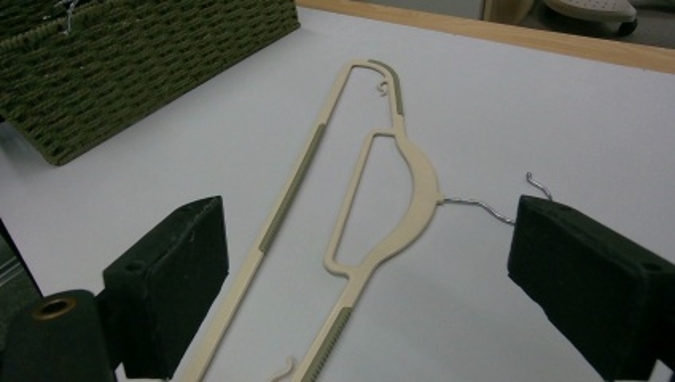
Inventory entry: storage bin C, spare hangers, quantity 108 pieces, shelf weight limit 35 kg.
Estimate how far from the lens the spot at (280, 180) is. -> Approximately 12.0 inches
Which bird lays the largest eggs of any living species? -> The ostrich
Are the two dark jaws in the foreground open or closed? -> The jaws are open, with a wide gap between them.
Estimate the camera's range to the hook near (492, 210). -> Approximately 9.8 inches
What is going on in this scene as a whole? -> A beige clothes hanger with a twisted metal hook lies on a white tabletop, between the two dark jaws of a gripper. A dark green woven basket sits at the upper left, and the table has a wood-coloured edge at the back.
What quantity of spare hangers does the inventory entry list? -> 108 pieces
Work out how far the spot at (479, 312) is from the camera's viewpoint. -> Approximately 8.0 inches
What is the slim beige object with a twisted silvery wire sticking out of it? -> A clothes hanger
